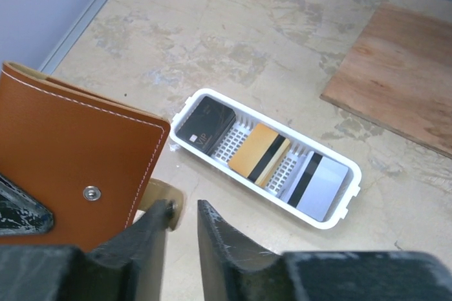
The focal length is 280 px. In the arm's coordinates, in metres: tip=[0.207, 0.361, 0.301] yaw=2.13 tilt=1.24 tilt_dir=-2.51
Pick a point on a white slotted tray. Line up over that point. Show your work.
White slotted tray: pixel (248, 185)
Spot straight below the gripper: (222, 255)
Error right in the image: about 0.045 m
Error up in the image: about 0.090 m
Image right, in the arm's axes = (cos(yaw), sin(yaw)) = (cos(2.13), sin(2.13)) = (-0.531, 0.848)
Image up, in the arm's axes = (-sin(yaw), cos(yaw)) = (-0.848, -0.531)
Move = error right * image right + error up * image up = 0.045 * (-0.531, 0.848) + 0.090 * (-0.848, -0.531) = (-0.100, -0.010) m
Goal = tip + move = (0.207, 0.361) + (-0.100, -0.010) = (0.107, 0.351) m
Distance to move = sqrt((-0.100)^2 + (-0.010)^2) = 0.100 m
Lined up before the move (within 0.02 m)? 0.100 >= 0.02, so no
